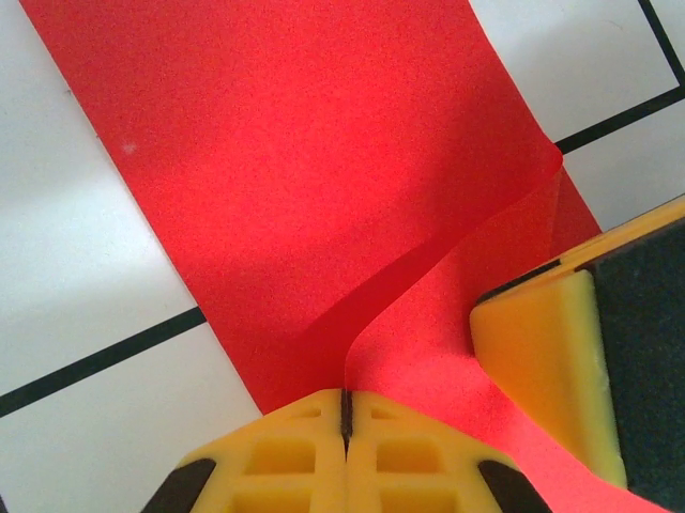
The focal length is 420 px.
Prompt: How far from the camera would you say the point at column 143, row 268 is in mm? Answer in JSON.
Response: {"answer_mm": 93}

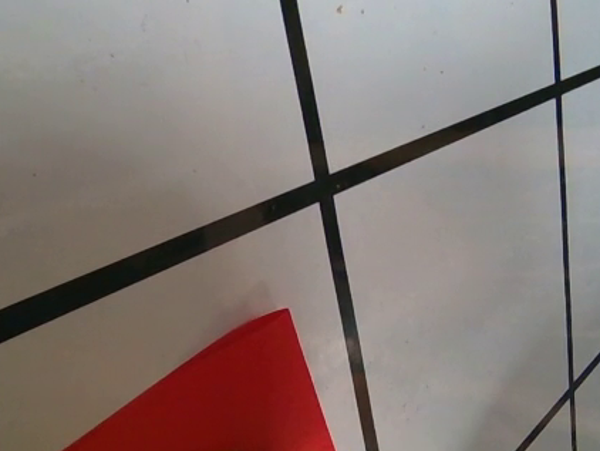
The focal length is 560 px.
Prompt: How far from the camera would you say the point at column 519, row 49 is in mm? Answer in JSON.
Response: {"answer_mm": 152}

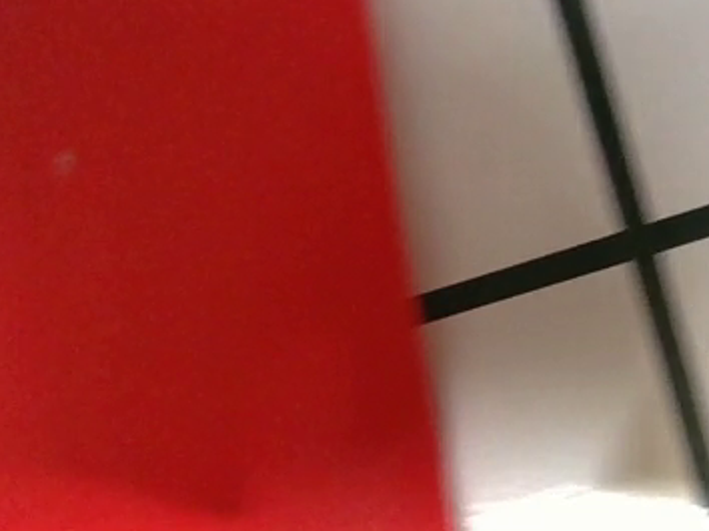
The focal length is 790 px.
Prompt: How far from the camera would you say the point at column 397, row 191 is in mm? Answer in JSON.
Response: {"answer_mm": 103}

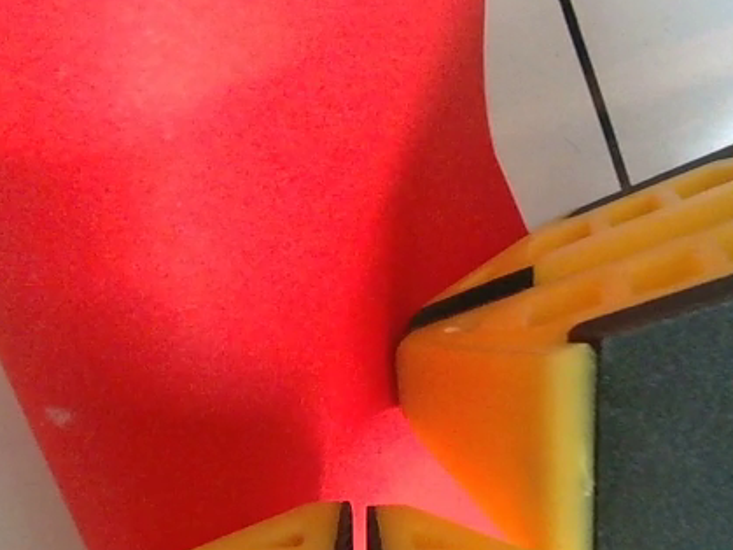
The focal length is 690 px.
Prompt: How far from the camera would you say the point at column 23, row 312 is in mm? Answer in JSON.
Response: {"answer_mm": 81}

